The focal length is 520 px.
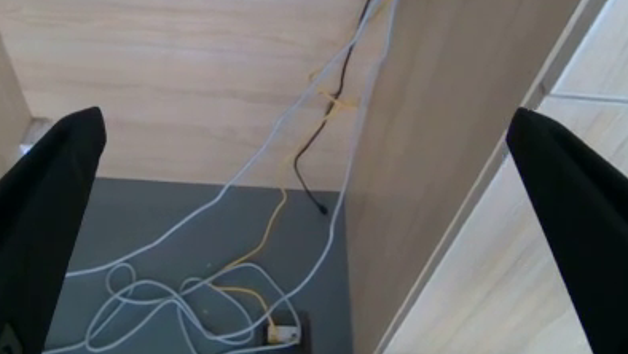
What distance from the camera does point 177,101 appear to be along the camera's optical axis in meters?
1.130

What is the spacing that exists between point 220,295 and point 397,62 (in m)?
0.634

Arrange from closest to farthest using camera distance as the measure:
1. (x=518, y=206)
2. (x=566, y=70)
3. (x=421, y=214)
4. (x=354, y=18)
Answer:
1. (x=566, y=70)
2. (x=518, y=206)
3. (x=421, y=214)
4. (x=354, y=18)

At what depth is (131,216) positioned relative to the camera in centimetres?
126.5

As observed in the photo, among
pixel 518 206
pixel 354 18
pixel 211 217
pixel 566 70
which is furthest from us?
pixel 211 217

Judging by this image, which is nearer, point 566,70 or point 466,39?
point 566,70

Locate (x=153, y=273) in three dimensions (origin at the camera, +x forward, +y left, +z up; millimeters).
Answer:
(1193, 362, -218)

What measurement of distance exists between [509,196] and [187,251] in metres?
0.834

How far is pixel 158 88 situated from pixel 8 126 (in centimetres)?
31.8

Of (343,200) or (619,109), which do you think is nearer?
(619,109)

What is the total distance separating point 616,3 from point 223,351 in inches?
37.80

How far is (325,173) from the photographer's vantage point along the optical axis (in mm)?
1309

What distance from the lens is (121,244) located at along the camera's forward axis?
1.222m

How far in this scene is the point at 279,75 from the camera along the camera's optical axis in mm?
1079

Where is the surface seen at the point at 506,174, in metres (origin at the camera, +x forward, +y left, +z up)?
(0.554, -0.192, 0.003)

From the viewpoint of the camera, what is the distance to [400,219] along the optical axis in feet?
2.834

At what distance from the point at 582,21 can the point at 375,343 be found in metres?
0.702

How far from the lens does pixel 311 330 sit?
116.4 centimetres

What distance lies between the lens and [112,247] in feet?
3.982

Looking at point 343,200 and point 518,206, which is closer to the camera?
point 518,206

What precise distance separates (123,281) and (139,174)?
0.282 metres

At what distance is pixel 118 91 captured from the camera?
1108 mm

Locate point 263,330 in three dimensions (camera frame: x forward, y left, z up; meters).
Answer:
(1.150, 0.109, -0.326)
